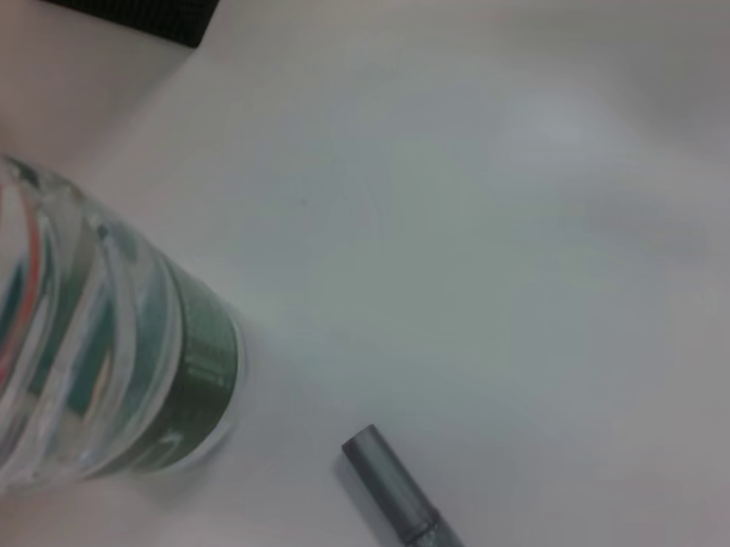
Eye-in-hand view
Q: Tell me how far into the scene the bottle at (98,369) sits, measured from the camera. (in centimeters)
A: 12.0
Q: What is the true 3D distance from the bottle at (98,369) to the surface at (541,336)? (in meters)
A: 0.147
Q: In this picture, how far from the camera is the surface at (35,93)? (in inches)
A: 10.1
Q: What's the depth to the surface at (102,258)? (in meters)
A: 0.123
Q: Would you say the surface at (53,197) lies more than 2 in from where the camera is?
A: Yes
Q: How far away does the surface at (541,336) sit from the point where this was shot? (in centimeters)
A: 22.8
